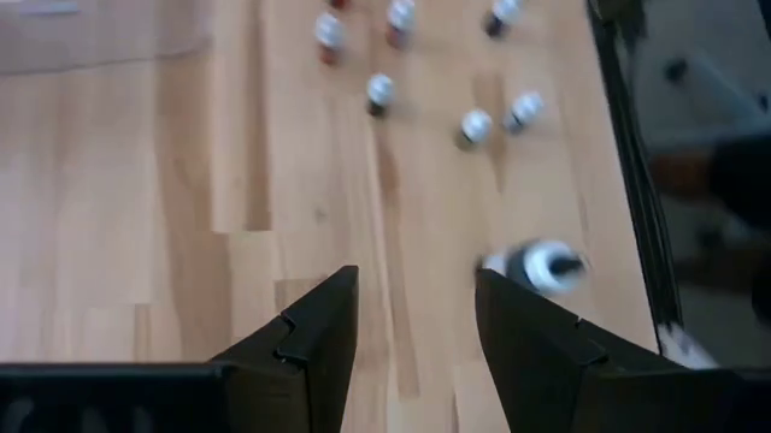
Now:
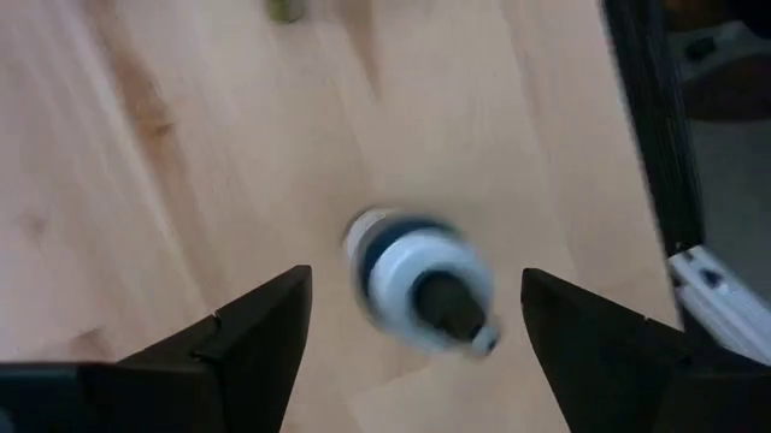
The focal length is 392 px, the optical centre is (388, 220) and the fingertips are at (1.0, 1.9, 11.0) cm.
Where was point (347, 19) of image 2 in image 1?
[491, 155]
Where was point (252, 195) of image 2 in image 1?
[427, 229]
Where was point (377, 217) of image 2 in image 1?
[492, 256]
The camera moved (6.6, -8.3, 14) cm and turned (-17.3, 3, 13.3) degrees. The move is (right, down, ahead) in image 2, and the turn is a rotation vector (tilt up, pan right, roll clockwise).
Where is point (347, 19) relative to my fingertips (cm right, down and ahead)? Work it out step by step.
In image 1: (491, 155)
Lens distortion: small
Corrected for the turn = (491, 155) rotated by (17.3, -3, -13.3) degrees = (446, 2)
Disparity in x = 446 − 347 = 99 px
Pixels from centre = 446 − 388 = 58 px
Depth = (focal length × move right − pixels from centre × move ahead) ÷ disparity = (392 × 6.6 − 58 × 14) ÷ 99 = (2587.2 − 812) ÷ 99 = 1775.2 ÷ 99 = 17.9 cm
Right of the camera = (x − centre x) × depth ÷ focal length = (347 − 388) × 17.9 ÷ 392 = -1.9 cm
Down from the camera = (y − centre y) × depth ÷ focal length = (19 − 220) × 17.9 ÷ 392 = -9.2 cm
From the fingertips = (right, down, depth) − fingertips = (-1.9, -9.2, 17.9) − (1.0, 1.9, 11.0) = (-2.9, -11.1, 6.9) cm
Between the fingers? no
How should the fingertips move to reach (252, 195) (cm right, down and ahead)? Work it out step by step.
In image 1: (427, 229)
Lens distortion: small
Corrected for the turn = (427, 229) rotated by (17.3, -3, -13.3) degrees = (395, 102)
Disparity in x = 395 − 252 = 143 px
Pixels from centre = 395 − 388 = 7 px
Depth = (focal length × move right − pixels from centre × move ahead) ÷ disparity = (392 × 6.6 − 7 × 14) ÷ 143 = (2587.2 − 98) ÷ 143 = 2489.2 ÷ 143 = 17.4 cm
Right of the camera = (x − centre x) × depth ÷ focal length = (252 − 388) × 17.4 ÷ 392 = -6.0 cm
Down from the camera = (y − centre y) × depth ÷ focal length = (195 − 220) × 17.4 ÷ 392 = -1.1 cm
From the fingertips = (right, down, depth) − fingertips = (-6.0, -1.1, 17.4) − (1.0, 1.9, 11.0) = (-7.0, -3.0, 6.4) cm
Between the fingers? no
